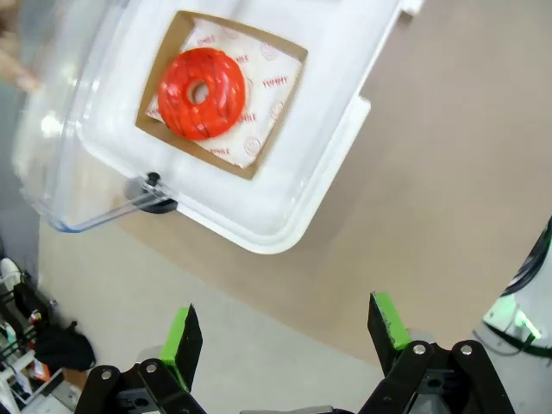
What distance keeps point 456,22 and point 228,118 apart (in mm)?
249

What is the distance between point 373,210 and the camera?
30.2cm

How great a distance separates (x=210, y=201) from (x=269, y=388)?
137.7cm

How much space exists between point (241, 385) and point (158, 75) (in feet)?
5.040

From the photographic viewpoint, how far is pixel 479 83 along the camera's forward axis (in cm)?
24.4

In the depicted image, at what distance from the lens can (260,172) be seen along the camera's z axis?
305mm

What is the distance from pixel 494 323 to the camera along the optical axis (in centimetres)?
43.5

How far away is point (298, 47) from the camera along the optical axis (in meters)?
0.254

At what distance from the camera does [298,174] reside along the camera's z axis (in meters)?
0.298

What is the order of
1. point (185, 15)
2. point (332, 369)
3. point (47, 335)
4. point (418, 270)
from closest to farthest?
point (185, 15) < point (418, 270) < point (332, 369) < point (47, 335)

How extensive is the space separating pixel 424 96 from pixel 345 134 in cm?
9.2

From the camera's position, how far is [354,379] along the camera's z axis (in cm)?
125.1

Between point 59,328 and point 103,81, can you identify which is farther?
point 59,328

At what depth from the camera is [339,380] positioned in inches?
50.04

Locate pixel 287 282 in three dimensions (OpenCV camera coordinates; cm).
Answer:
(1.4, 8.0, 34.3)

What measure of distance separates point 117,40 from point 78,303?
6.566 ft

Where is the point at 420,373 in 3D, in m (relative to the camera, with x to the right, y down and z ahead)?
(0.044, 0.049, 0.079)

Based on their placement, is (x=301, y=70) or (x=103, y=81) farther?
(x=103, y=81)

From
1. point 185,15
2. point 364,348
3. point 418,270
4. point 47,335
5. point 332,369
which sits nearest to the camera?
point 185,15

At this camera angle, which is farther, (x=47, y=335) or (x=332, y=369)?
(x=47, y=335)

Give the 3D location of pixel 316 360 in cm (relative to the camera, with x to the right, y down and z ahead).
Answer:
(18.4, 65.8, 126.7)

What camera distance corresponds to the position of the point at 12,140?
1.547m

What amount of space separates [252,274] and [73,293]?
1.960 m
